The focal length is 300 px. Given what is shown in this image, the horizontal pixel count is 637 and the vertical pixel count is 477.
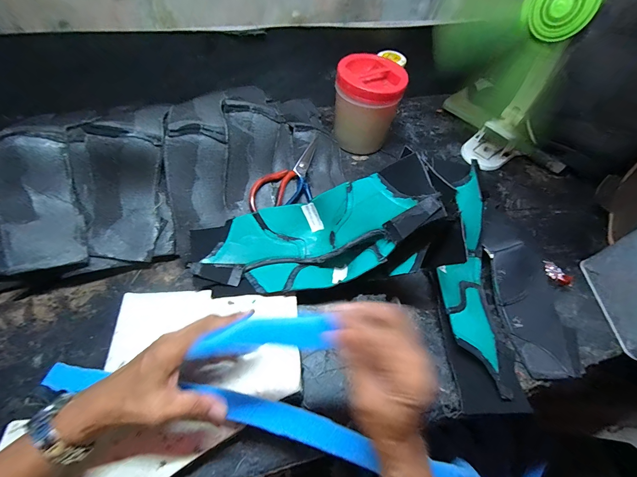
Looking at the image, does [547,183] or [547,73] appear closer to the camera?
[547,73]

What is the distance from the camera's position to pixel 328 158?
55.4 centimetres

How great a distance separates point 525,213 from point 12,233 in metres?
0.78

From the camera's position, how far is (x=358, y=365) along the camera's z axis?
0.23m

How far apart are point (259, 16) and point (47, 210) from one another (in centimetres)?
47.1

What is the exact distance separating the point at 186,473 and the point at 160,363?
13.9 cm

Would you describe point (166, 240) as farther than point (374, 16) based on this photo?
No

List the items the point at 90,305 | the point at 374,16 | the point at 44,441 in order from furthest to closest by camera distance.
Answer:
the point at 374,16, the point at 90,305, the point at 44,441

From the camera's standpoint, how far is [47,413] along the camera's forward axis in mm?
254

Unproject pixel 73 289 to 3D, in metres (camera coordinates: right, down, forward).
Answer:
(-0.334, 0.070, 0.407)

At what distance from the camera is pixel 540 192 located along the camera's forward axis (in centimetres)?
57.5

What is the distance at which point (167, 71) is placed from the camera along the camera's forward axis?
1.828 feet

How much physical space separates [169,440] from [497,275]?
18.18 inches

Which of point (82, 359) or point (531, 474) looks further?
point (531, 474)

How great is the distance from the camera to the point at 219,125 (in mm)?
438

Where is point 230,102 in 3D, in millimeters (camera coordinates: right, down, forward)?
(-130, -201, 441)

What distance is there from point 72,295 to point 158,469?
254 millimetres

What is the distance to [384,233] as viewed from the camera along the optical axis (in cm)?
35.5

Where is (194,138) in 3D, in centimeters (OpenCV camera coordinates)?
(-17.0, -13.8, 41.1)

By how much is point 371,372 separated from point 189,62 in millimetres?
614

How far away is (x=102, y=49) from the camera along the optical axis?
1.656 ft

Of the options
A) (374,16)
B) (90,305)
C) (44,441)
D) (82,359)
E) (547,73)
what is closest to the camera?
(44,441)

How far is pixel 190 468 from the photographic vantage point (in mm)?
310
